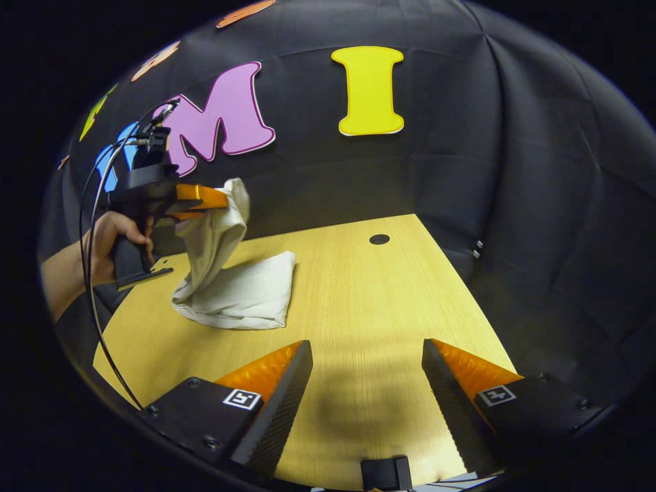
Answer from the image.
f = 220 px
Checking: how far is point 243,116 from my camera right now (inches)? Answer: It's about 16.4 inches away.
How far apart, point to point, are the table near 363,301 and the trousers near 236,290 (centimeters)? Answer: Close to 27.9 centimeters.
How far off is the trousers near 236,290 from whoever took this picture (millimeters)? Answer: It's about 452 millimeters away.
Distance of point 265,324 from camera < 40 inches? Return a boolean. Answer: True
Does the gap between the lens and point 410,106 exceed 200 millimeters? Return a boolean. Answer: True
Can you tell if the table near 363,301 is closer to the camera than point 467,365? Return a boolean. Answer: False
